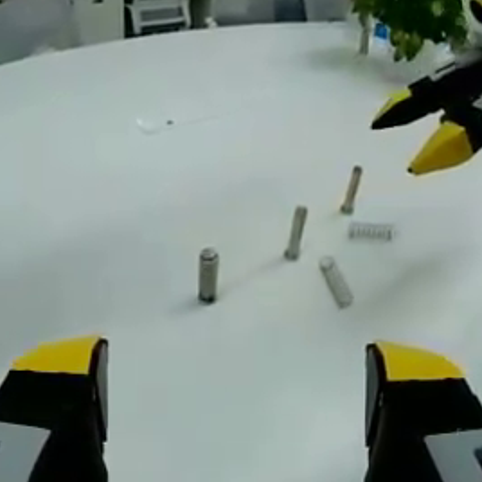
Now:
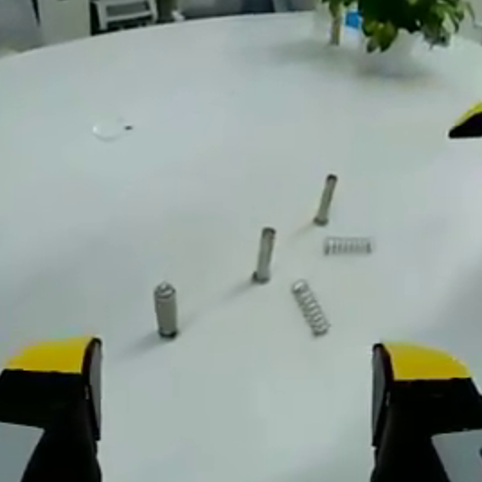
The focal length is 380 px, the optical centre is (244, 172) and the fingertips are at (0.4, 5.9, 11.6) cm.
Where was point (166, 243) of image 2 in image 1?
[203, 224]
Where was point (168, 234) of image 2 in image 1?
[207, 214]
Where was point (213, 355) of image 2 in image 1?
[247, 322]
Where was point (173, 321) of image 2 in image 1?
[213, 286]
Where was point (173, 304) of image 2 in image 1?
[214, 270]
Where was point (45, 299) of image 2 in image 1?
[90, 269]
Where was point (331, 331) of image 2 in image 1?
[354, 307]
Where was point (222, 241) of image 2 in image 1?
[256, 221]
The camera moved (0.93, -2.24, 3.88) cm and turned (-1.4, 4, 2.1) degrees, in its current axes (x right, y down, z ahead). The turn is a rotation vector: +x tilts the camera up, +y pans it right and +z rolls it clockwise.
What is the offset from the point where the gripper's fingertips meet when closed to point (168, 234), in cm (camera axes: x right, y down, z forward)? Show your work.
Match in image 1: (207, 214)
Lens distortion: small
With the camera's turn undone = (207, 214) rotated by (1.4, -4, -2.1) degrees = (182, 207)
Shift in y = 207 - 234 = -27 px
Pixels from centre = 207 - 172 = 35 px
Depth = (focal length · move down - pixels from centre · move ahead) / shift = (380 · (-2.24) - 35 · 3.88) / (-27) = (-851.2 - 135.8) / (-27) = -987 / (-27) = 36.6 cm
Right of the camera ≈ -7.5 cm
Down from the camera ≈ 6.2 cm
From the fingertips = (right, down, depth) - fingertips = (-7.5, 6.2, 36.6) - (0.4, 5.9, 11.6) = (-7.9, 0.3, 25.0) cm
Would the fingertips close on that exact spot? no
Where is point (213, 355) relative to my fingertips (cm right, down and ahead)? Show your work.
Match in image 1: (247, 322)
Lens distortion: too large to triangulate
Depth by eye ≈ 26.4 cm
Right of the camera ≈ -2.4 cm
Down from the camera ≈ 13.9 cm
From the fingertips = (right, down, depth) - fingertips = (-2.4, 13.9, 26.4) - (0.4, 5.9, 11.6) = (-2.8, 8.0, 14.8) cm
Would the fingertips close on that exact spot? no
